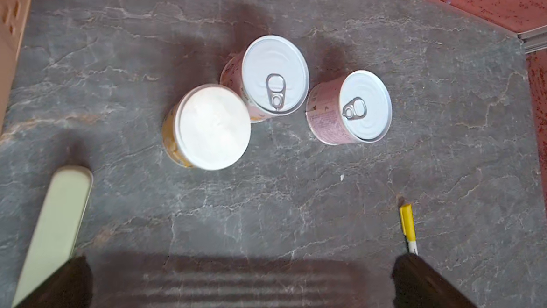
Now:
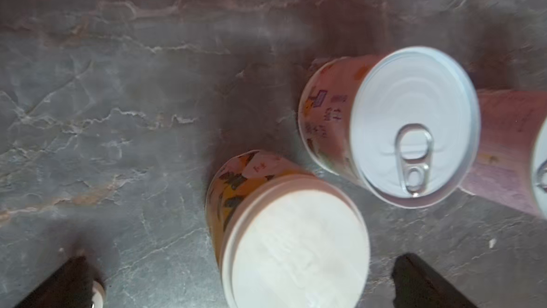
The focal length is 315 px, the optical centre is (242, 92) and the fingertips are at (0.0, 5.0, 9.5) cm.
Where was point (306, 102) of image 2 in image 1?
[224, 74]
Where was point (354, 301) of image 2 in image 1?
[241, 149]
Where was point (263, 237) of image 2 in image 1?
[196, 105]
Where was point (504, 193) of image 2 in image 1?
[333, 127]
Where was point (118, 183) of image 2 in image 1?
[107, 110]
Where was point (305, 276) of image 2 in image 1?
[216, 129]
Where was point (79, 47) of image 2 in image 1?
[91, 29]
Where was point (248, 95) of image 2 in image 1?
[190, 68]
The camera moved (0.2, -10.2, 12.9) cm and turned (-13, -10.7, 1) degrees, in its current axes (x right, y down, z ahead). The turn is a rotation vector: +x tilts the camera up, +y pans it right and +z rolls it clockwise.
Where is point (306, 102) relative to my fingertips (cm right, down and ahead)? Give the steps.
In image 1: (224, 74)
Lens distortion: small
Corrected for the turn = (224, 74) rotated by (13, 10.7, -1) degrees = (283, -1)
Disparity in y = -1 - 102 = -103 px
Pixels from centre = -1 - 92 = -93 px
Depth = (focal length · move down - pixels from centre · move ahead) / disparity = (315 · (-10.2) - (-93) · 12.9) / (-103) = (-3213 - (-1199.7)) / (-103) = -2013.3 / (-103) = 19.5 cm
Right of the camera = (x - centre x) · depth / focal length = (306 - 242) · 19.5 / 315 = 4.0 cm
Down from the camera = (y - centre y) · depth / focal length = (102 - 92) · 19.5 / 315 = 0.6 cm
From the fingertips = (right, down, depth) - fingertips = (4.0, 0.6, 19.5) - (0.0, 5.0, 9.5) = (4.0, -4.4, 10.0) cm
Would the fingertips close on that exact spot? no
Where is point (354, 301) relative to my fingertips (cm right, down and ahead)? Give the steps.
In image 1: (241, 149)
Lens distortion: small
Corrected for the turn = (241, 149) rotated by (13, 10.7, -1) degrees = (301, 77)
Disparity in y = 77 - 301 = -224 px
Pixels from centre = 77 - 92 = -15 px
Depth = (focal length · move down - pixels from centre · move ahead) / disparity = (315 · (-10.2) - (-15) · 12.9) / (-224) = (-3213 - (-193.5)) / (-224) = -3019.5 / (-224) = 13.5 cm
Right of the camera ≈ 4.8 cm
Down from the camera ≈ 8.4 cm
From the fingertips = (right, down, depth) - fingertips = (4.8, 8.4, 13.5) - (0.0, 5.0, 9.5) = (4.8, 3.4, 4.0) cm
Would the fingertips close on that exact spot? no
